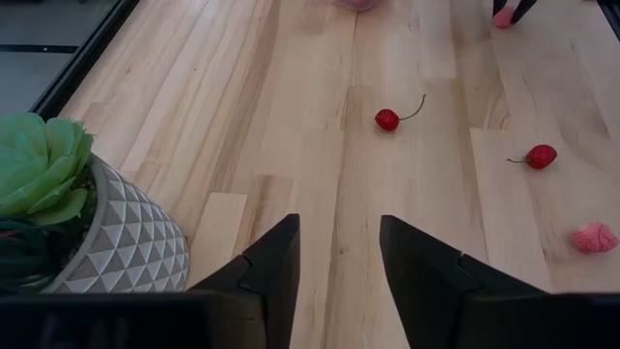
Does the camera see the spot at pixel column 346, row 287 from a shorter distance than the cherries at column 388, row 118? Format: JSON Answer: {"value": true}
